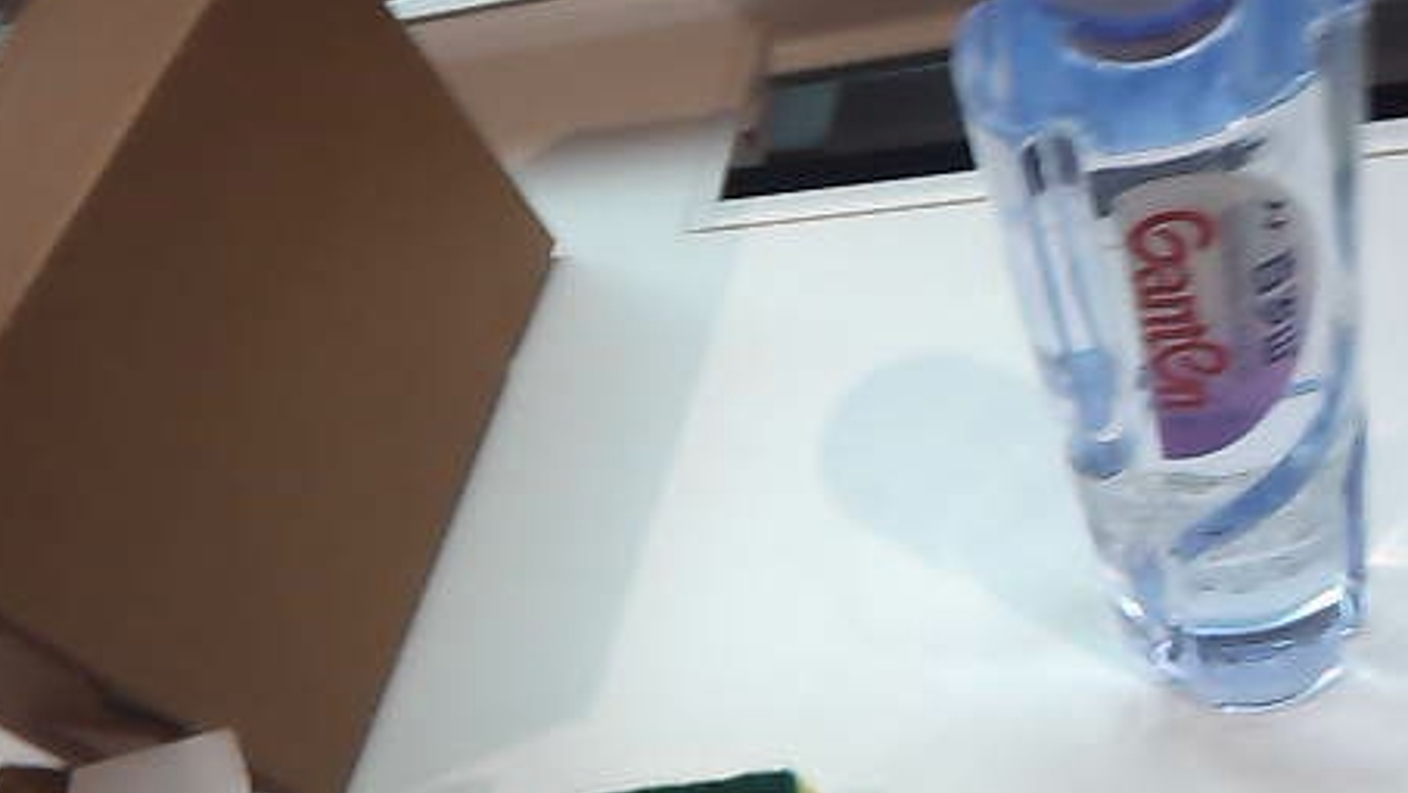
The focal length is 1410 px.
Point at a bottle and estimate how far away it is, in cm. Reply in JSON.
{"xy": [1164, 66], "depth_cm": 21.1}
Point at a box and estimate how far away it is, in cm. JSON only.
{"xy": [107, 452], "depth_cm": 36.6}
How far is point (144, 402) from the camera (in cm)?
37.6
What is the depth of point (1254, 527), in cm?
29.4
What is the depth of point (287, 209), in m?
0.423
